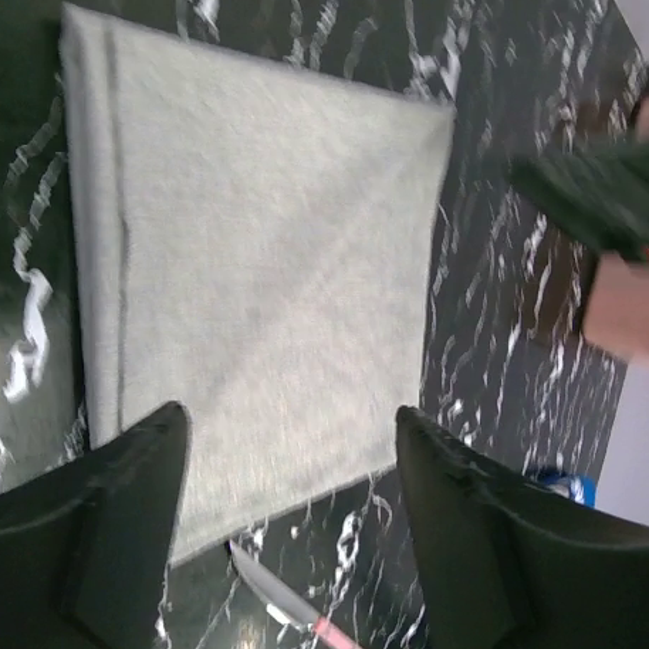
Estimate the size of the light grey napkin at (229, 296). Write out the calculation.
Actual size ≈ 25.6 cm
Edges: (198, 550), (259, 59)
Apparent size = √((259 - 198)² + (550 - 59)²) = 495 px
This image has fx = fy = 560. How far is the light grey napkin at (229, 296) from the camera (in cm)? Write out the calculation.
Depth = focal length · actual size / apparent size = 560 · 25.6 / 495 = 29.0 cm
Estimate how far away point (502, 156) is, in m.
0.446
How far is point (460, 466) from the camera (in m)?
0.098
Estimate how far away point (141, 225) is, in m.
0.235
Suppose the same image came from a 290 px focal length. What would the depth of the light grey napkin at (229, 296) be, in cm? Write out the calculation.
Depth = focal length · actual size / apparent size = 290 · 25.6 / 495 = 15.0 cm
